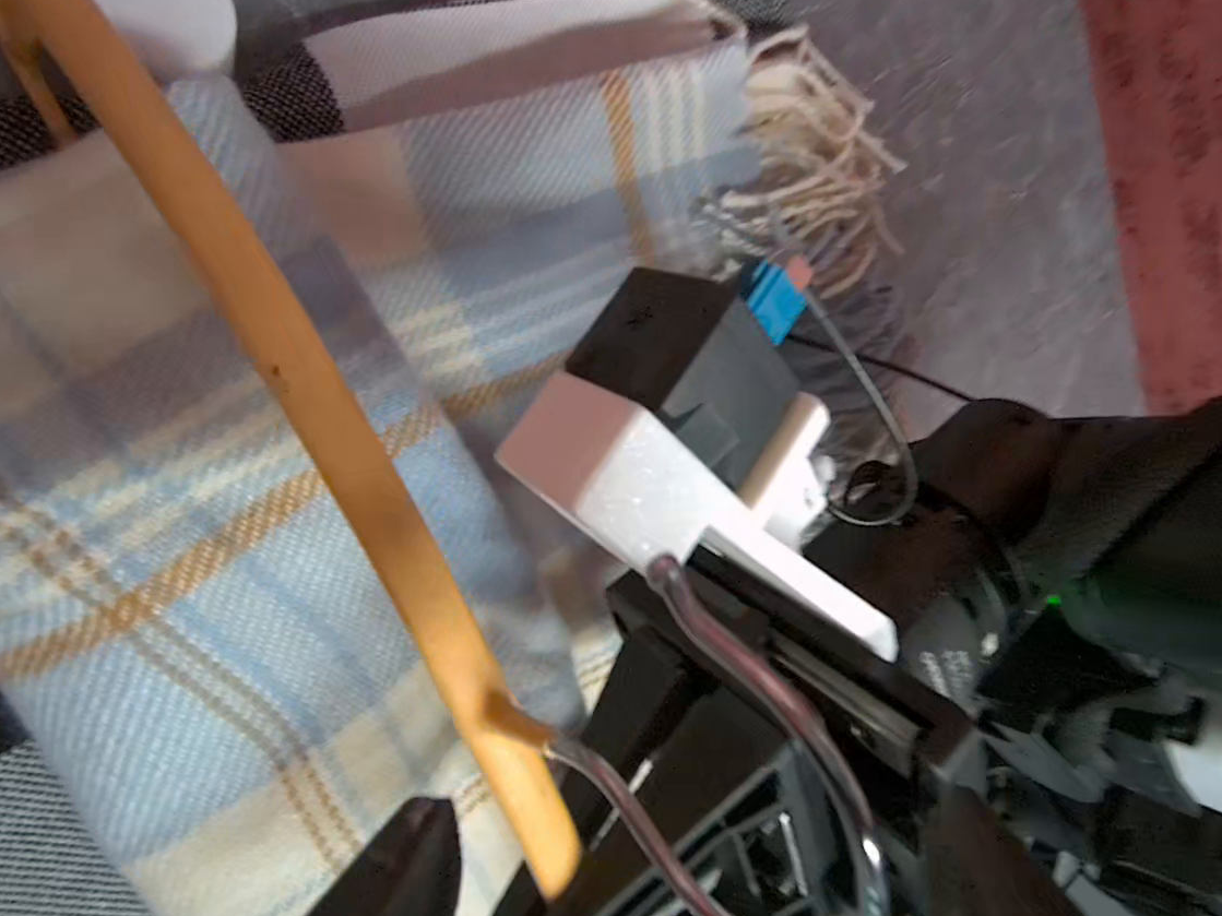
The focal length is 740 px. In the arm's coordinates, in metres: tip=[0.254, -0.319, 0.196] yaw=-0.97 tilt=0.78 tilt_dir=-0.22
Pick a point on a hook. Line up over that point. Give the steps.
Hook: at (845, 792)
Spot straight below the gripper: (525, 702)
Gap right in the image ~ 0.057 m
Gap up in the image ~ -0.021 m
Image right, in the arm's axes = (cos(yaw), sin(yaw)) = (cos(-0.97), sin(-0.97)) = (0.565, -0.825)
Image up, in the arm's axes = (-sin(yaw), cos(yaw)) = (0.825, 0.565)
Move = gap right * image right + gap up * image up = 0.057 * (0.565, -0.825) + (-0.021) * (0.825, 0.565) = (0.015, -0.059) m
Goal = tip + move = (0.254, -0.319) + (0.015, -0.059) = (0.269, -0.378) m
Length of the move = sqrt(0.015**2 + (-0.059)**2) = 0.061 m
Lined up before moving (within 0.02 m)? 0.061 >= 0.02, so no
